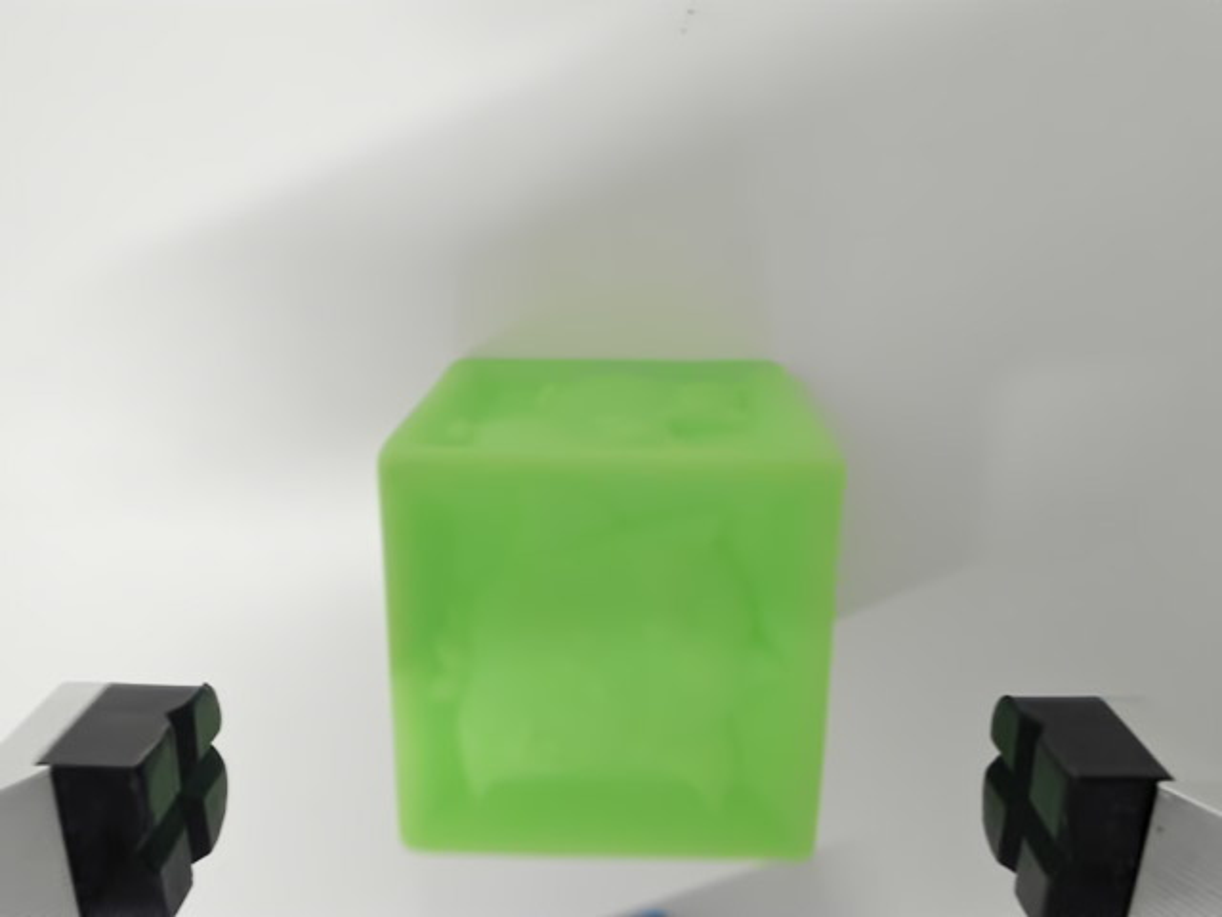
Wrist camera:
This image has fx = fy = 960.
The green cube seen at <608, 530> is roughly 6 centimeters across.
